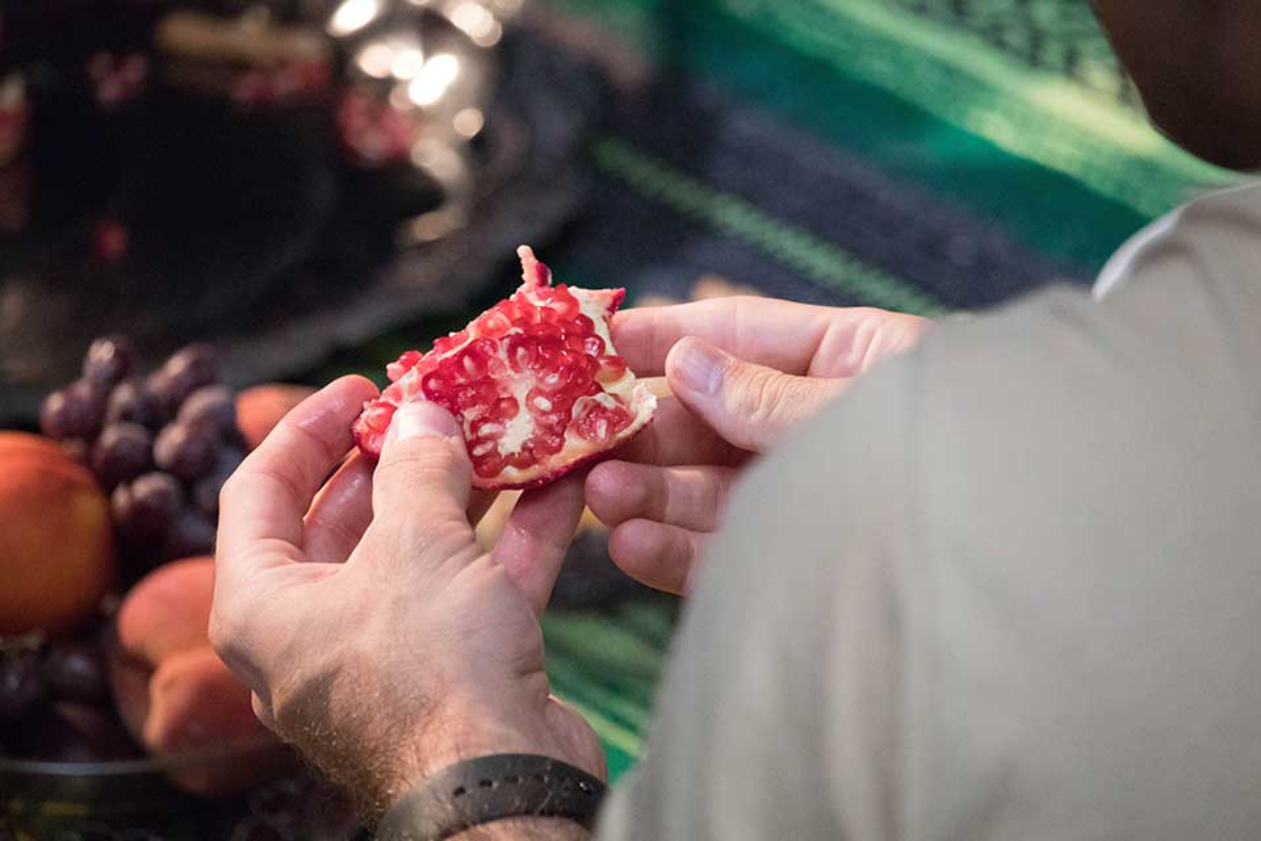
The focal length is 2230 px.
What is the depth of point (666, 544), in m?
0.630
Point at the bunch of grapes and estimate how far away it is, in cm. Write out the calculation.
Pixel: (153, 444)
Endpoints: (108, 337), (197, 552)
Size in the image = √((197 − 108)² + (552 − 337)²) = 233 px
Physical size ≈ 7.1 cm
Distance from the camera = focal length × physical size / size in the image = 2230 × 7.1 / 233 = 68.0 cm
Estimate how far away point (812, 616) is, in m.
0.420
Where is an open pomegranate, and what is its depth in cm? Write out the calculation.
Pixel: (526, 383)
Endpoints: (355, 425), (625, 364)
Size in the image = √((625 − 355)² + (425 − 364)²) = 277 px
Physical size ≈ 7.9 cm
Distance from the camera = focal length × physical size / size in the image = 2230 × 7.9 / 277 = 63.6 cm
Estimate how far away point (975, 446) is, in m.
0.418
